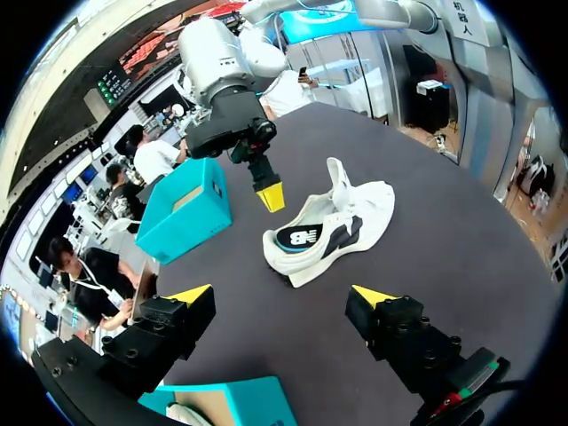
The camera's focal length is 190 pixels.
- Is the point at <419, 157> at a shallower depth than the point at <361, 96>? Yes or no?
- yes
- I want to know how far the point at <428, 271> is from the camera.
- 254 mm
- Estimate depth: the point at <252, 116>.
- 220 mm
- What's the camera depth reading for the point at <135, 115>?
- 4462 mm
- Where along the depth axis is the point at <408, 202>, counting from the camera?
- 353 mm
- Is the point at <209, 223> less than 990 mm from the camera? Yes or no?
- yes
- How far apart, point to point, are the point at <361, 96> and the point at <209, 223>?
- 2138 mm
